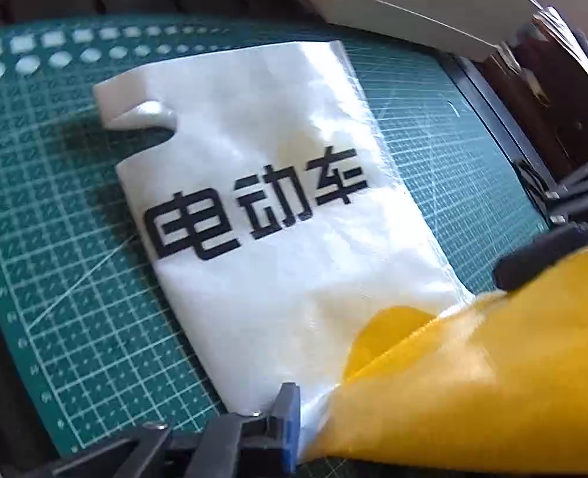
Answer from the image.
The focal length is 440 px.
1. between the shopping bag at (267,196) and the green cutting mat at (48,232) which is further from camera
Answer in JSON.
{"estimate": "shopping bag"}
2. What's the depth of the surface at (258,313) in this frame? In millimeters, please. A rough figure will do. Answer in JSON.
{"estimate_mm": 162}
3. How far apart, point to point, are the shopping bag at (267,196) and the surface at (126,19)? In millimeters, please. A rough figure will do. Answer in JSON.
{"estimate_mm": 147}
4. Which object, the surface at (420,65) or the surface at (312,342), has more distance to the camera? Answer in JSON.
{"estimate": "surface at (420,65)"}
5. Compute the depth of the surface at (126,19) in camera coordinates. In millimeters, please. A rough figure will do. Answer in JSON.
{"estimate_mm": 218}
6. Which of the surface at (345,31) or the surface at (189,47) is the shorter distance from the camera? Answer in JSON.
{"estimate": "surface at (189,47)"}
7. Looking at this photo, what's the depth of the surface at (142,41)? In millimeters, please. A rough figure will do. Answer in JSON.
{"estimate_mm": 215}
